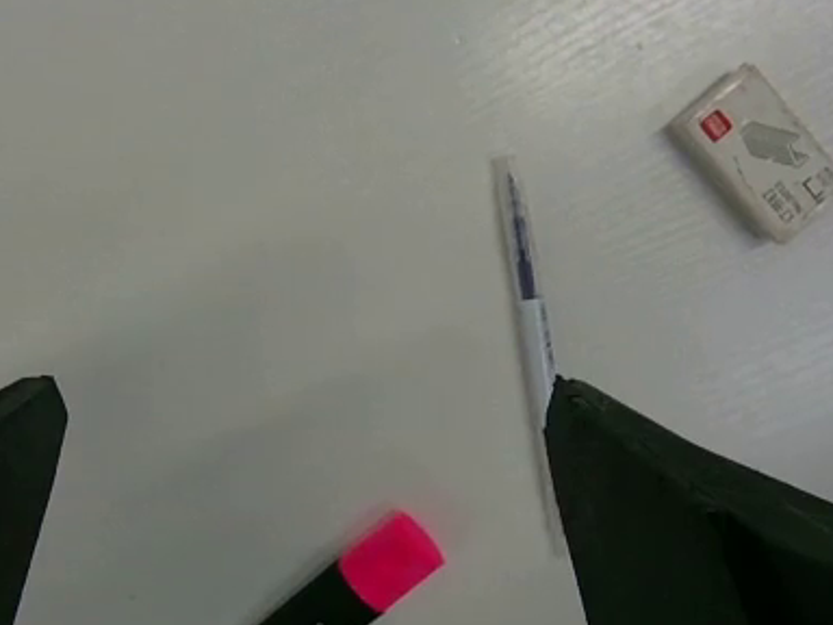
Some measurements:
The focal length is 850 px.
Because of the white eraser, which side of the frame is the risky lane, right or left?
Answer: Right
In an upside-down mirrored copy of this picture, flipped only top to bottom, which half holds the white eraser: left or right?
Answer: Right
